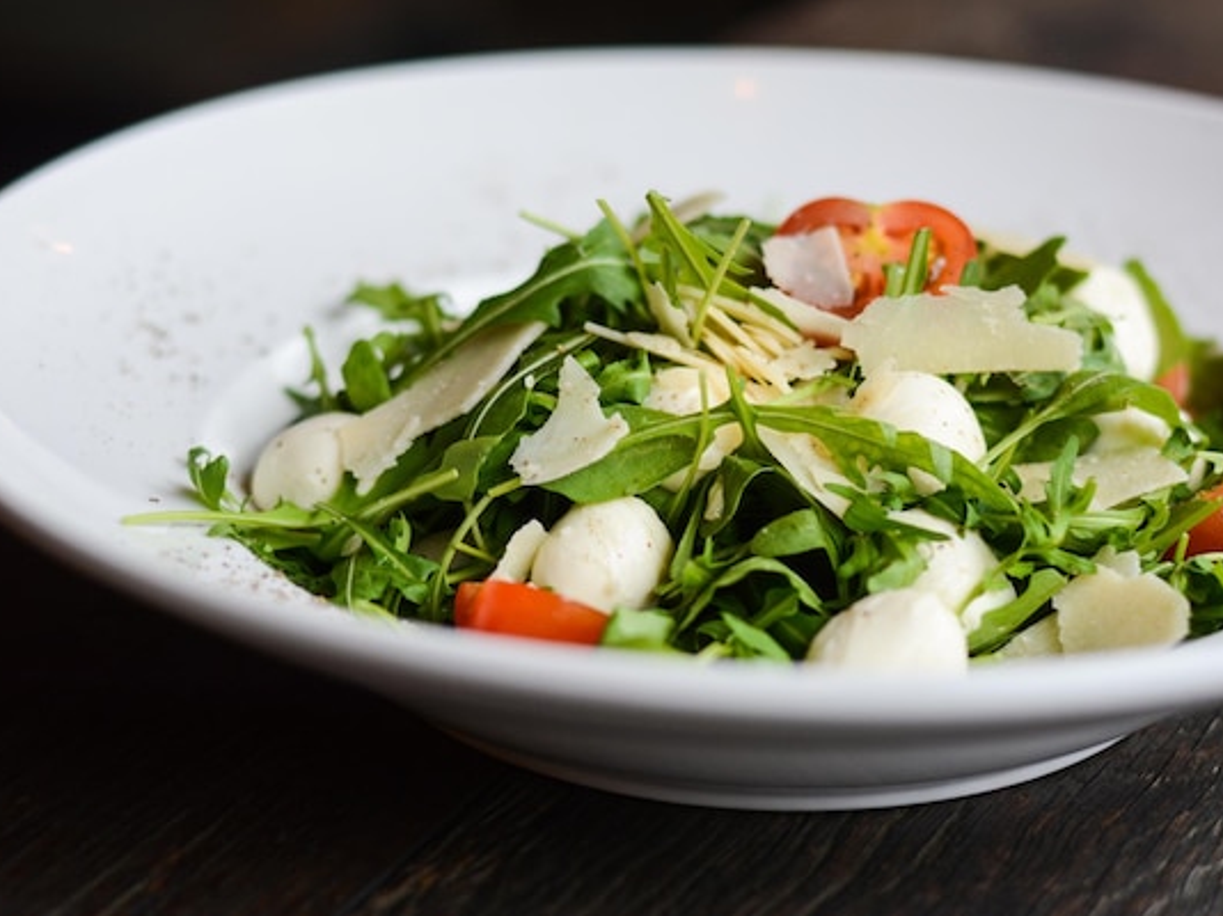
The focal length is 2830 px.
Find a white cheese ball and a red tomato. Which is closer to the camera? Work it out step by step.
White cheese ball: pixel (894, 635), depth ≈ 44.1 cm
Red tomato: pixel (887, 239), depth ≈ 54.5 cm
Comparison: 44.1 < 54.5
Answer: white cheese ball
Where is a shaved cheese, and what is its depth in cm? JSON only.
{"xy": [960, 333], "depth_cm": 49.6}
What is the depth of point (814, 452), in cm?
48.2
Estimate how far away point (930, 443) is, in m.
0.473
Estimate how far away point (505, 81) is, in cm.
68.3
